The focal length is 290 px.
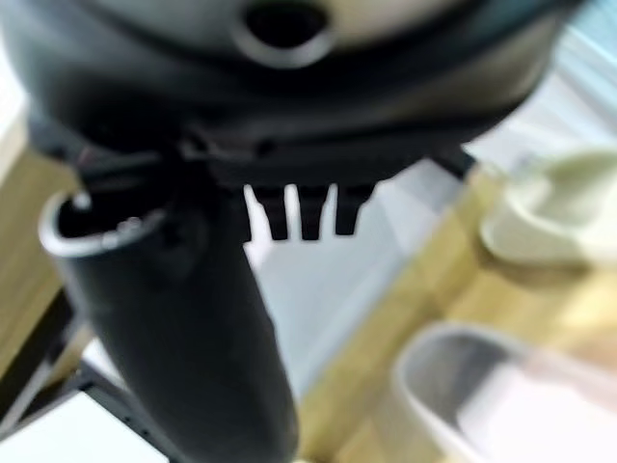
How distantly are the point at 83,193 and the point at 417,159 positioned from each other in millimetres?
76

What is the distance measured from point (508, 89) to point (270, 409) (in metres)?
0.10

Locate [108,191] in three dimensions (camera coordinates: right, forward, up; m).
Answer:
(-0.042, 0.061, 0.010)

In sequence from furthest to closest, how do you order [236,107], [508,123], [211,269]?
[508,123] → [211,269] → [236,107]

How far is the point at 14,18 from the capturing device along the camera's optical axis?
0.130 ft

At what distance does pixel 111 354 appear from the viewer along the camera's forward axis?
0.242ft

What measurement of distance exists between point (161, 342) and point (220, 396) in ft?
0.08

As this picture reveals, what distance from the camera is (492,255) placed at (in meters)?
0.32

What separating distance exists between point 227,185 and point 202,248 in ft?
0.06

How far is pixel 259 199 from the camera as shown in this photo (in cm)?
11.0

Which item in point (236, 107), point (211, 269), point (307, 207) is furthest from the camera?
point (307, 207)

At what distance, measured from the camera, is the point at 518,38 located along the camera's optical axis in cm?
4.2

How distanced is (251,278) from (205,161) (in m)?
0.04

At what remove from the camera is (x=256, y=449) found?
9.4 centimetres

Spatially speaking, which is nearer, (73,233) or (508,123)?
(73,233)

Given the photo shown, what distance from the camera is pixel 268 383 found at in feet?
0.30

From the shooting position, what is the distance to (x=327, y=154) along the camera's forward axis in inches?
2.38

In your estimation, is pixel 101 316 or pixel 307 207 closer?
pixel 101 316

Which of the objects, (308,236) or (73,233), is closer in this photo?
(73,233)

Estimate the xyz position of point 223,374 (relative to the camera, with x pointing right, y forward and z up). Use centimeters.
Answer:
(-2.3, 7.9, -3.7)

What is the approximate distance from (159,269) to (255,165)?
30 mm

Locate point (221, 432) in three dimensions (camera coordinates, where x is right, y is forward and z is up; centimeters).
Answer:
(-2.6, 8.6, -5.7)

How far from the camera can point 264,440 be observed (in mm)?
94
